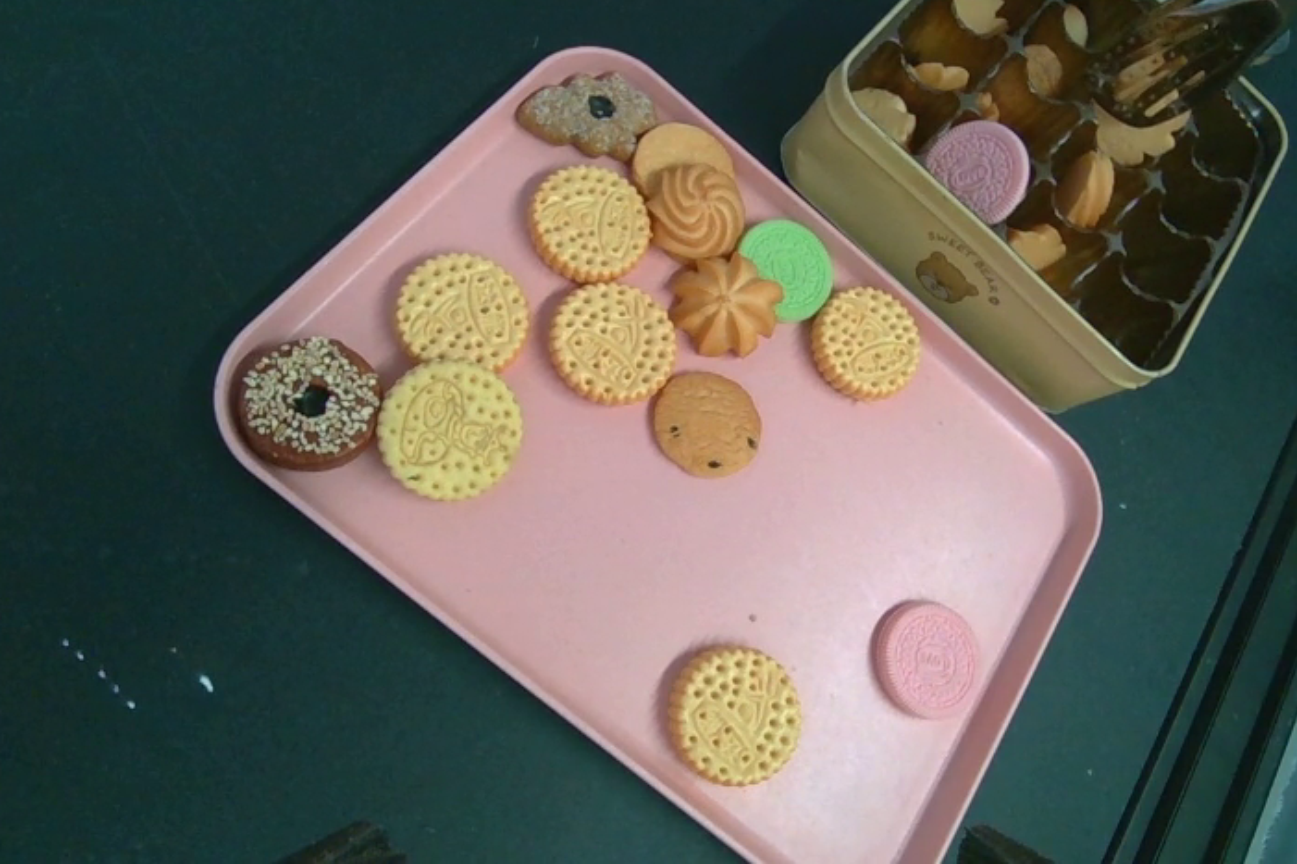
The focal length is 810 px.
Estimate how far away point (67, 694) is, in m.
0.237
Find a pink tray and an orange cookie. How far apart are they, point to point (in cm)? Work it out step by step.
Pink tray: pixel (617, 563), depth ≈ 29.2 cm
Orange cookie: pixel (589, 221), depth ≈ 31.0 cm
Difference across the image ≈ 12.9 cm
Depth difference = 31.0 - 29.2 = 1.8 cm
Straight-line distance = √(difference across the image² + depth difference²) = √(12.9² + 1.8²) = 13.0 cm
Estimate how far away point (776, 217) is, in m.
0.345
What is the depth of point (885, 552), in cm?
32.6
